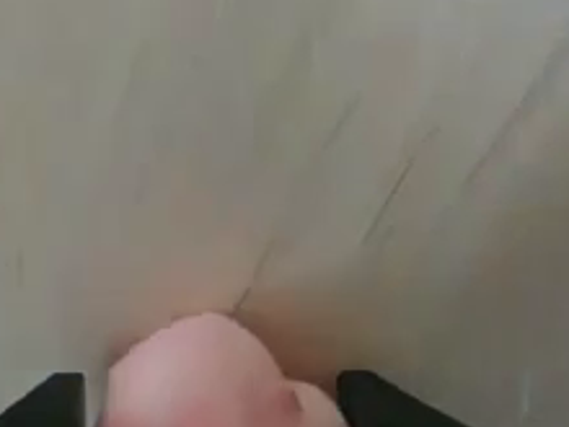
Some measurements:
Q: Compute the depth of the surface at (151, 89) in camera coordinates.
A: approx. 88 millimetres
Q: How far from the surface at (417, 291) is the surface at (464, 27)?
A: approx. 29 millimetres
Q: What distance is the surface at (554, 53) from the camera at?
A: approx. 90 millimetres
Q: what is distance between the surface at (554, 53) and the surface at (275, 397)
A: approx. 45 millimetres
